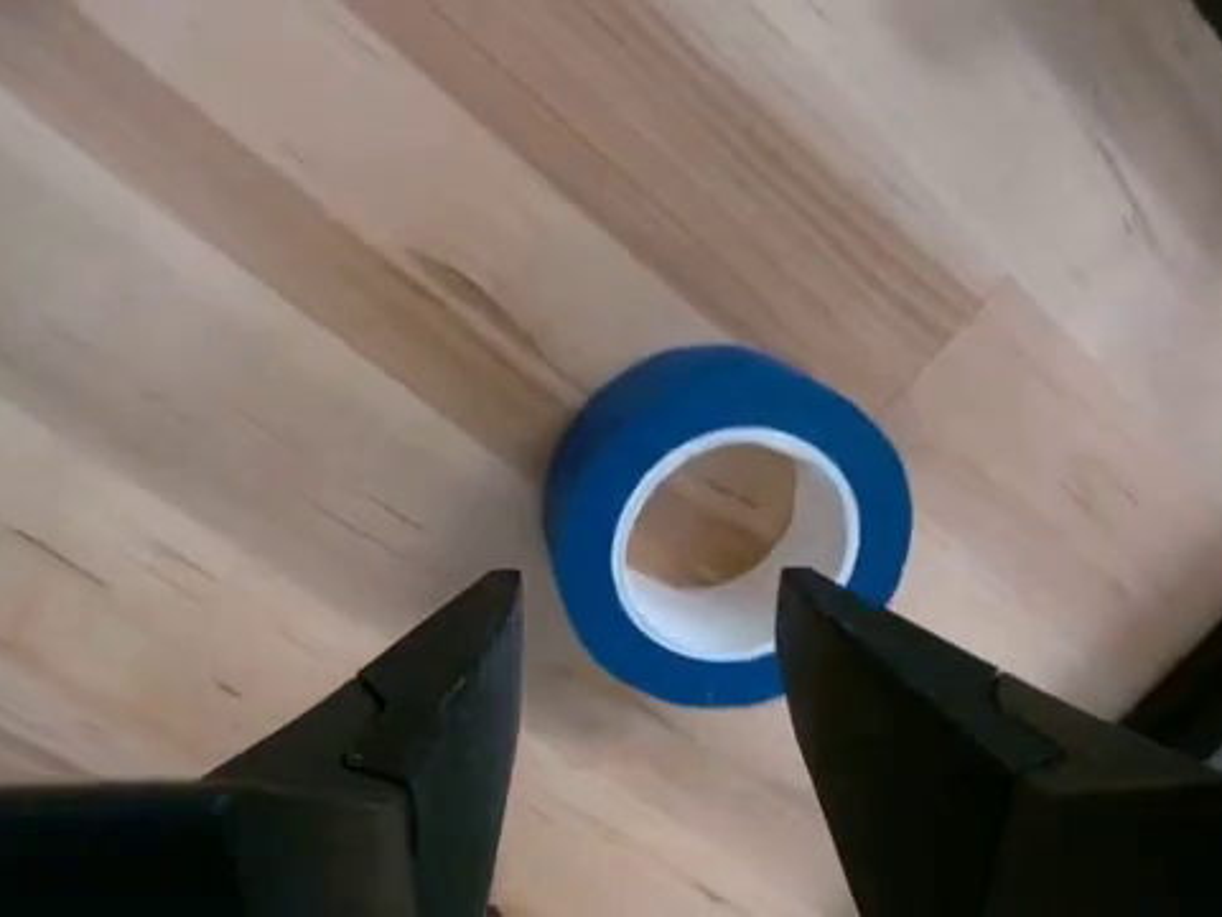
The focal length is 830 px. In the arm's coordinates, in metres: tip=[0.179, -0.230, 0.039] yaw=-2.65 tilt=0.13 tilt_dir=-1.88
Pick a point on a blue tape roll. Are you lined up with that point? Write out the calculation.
Blue tape roll: at (729, 520)
Where the gripper would land: (631, 533)
Offset right in the picture ≈ 0.023 m
Offset up in the picture ≈ -0.008 m
Picture right, in the arm's axes = (cos(yaw), sin(yaw)) = (cos(-2.65), sin(-2.65)) = (-0.882, -0.472)
Picture up, in the arm's axes = (-sin(yaw), cos(yaw)) = (0.472, -0.882)
Move = offset right × picture right + offset up × picture up = 0.023 × (-0.882, -0.472) + (-0.008) × (0.472, -0.882) = (-0.024, -0.004) m
Target = tip + move = (0.179, -0.230) + (-0.024, -0.004) = (0.155, -0.234) m
Length of the move = √((-0.024)² + (-0.004)²) = 0.024 m
Lined up (within 0.02 m)? 0.024 ≥ 0.02, so no
